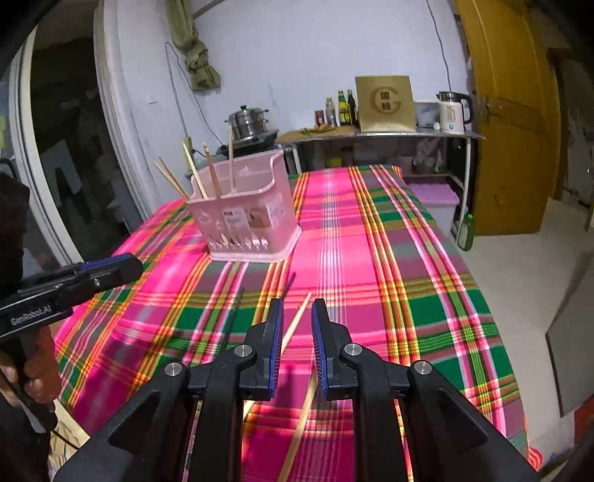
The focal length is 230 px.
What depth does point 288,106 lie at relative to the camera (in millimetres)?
1391

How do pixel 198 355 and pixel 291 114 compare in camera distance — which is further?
pixel 291 114

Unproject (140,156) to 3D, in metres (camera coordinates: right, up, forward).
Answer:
(-0.879, 0.525, 1.000)

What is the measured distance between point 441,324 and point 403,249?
0.416 feet

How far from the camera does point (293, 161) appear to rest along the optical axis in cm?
119.8

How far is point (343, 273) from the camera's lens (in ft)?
0.915

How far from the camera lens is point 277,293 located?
0.274m

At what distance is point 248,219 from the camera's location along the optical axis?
29.8cm

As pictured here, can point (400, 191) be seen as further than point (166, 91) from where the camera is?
No

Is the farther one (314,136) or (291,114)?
(291,114)

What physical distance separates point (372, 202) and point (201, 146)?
1.455 metres

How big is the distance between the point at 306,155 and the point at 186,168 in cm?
79.5

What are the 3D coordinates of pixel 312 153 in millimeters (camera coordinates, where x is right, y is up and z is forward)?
(112, 638, 1429)

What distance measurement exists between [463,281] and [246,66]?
5.872ft

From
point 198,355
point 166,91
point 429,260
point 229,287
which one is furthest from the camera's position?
point 166,91

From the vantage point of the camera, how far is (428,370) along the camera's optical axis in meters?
0.062

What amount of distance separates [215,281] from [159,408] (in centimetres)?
28.4

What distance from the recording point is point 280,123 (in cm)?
147.5

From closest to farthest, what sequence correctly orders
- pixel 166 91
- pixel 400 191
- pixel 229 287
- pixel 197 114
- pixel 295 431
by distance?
1. pixel 295 431
2. pixel 229 287
3. pixel 400 191
4. pixel 166 91
5. pixel 197 114

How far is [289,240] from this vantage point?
34.6cm

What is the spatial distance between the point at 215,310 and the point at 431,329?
25.0 cm

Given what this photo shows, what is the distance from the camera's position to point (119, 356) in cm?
22.1

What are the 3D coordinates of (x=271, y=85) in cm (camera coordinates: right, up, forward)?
(-16.7, 116.0, 130.6)
